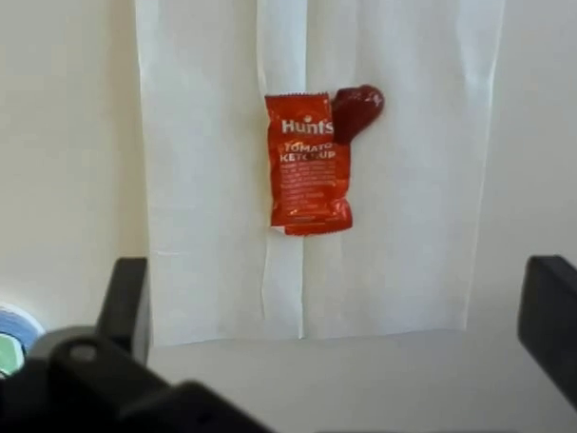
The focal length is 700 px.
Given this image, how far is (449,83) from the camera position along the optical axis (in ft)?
1.03

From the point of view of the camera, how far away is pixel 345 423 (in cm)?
39.3

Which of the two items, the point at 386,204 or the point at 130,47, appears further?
the point at 386,204

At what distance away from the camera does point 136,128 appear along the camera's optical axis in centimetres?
31.1

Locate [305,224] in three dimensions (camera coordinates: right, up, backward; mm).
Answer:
(7, -3, -332)

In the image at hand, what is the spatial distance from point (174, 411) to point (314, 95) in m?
0.23

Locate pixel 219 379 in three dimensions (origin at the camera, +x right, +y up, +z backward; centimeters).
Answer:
(-3.8, -8.7, -37.3)

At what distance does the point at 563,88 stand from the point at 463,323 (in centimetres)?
12.5

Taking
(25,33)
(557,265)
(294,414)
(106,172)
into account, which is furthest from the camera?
(294,414)

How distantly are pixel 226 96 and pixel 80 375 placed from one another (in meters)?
0.21

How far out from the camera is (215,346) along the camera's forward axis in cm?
36.4

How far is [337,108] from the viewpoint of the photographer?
0.31 meters

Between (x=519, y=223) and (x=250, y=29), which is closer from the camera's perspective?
(x=250, y=29)

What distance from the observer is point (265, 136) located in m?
0.32

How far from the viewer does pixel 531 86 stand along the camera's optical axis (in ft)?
1.04

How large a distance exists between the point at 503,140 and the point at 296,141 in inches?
3.69

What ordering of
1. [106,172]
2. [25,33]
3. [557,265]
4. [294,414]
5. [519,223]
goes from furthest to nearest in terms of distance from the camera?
[294,414]
[519,223]
[106,172]
[25,33]
[557,265]

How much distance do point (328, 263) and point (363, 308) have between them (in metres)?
0.03

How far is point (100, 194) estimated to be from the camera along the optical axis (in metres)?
0.32

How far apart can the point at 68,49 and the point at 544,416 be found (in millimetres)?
312

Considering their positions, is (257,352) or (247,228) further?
(257,352)

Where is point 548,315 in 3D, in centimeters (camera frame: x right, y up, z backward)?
(5.4, -2.1, -15.6)

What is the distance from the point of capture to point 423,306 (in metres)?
0.36
